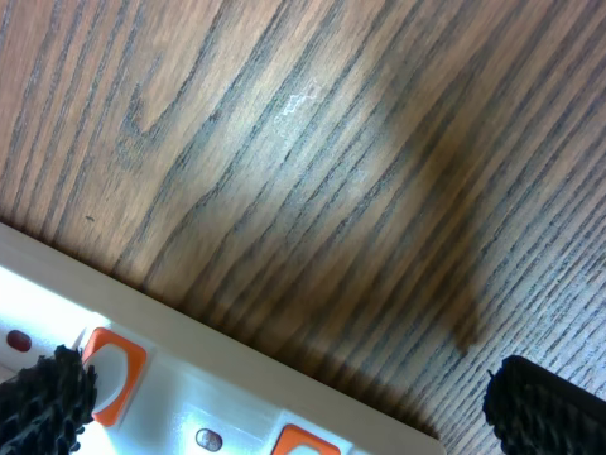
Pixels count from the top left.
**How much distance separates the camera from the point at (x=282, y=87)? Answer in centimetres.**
Around 10.0cm.

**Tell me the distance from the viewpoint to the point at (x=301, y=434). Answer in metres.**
Roughly 0.100m from the viewpoint.

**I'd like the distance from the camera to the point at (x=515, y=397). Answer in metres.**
Roughly 0.089m from the viewpoint.

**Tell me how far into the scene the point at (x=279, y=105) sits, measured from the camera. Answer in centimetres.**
It's 10.1cm away.

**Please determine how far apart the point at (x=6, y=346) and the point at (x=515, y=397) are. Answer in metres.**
Close to 0.122m.

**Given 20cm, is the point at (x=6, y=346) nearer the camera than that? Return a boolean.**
True

